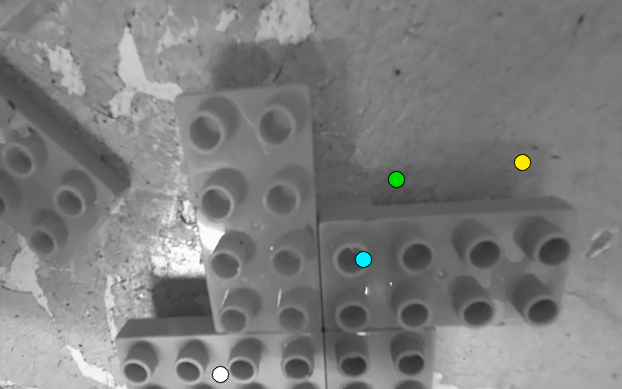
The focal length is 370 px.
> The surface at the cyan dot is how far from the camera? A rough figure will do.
97 mm
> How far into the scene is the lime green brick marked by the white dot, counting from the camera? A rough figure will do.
112 mm
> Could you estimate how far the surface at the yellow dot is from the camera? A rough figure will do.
112 mm
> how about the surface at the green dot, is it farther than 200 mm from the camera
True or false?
False
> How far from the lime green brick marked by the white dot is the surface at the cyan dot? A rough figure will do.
57 mm
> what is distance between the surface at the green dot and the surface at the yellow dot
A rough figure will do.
35 mm
